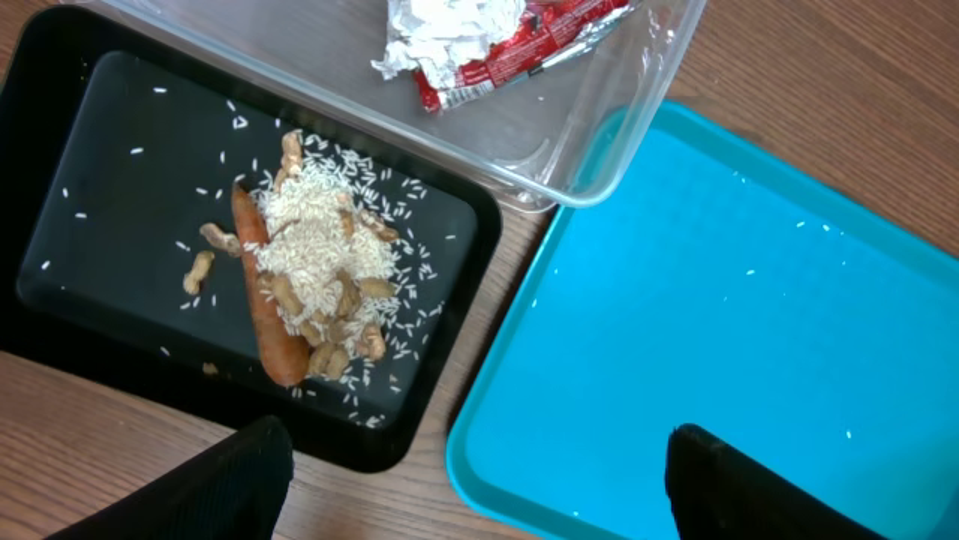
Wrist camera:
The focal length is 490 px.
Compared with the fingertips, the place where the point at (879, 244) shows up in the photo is higher.
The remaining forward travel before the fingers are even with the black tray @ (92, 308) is 7.4 inches.
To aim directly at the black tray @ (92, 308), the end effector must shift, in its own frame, down.
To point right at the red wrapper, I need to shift 1.7 inches to the right and 3.1 inches up.
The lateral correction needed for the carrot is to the left.
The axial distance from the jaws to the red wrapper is 9.8 inches.
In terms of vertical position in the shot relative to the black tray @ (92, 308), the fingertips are further down.
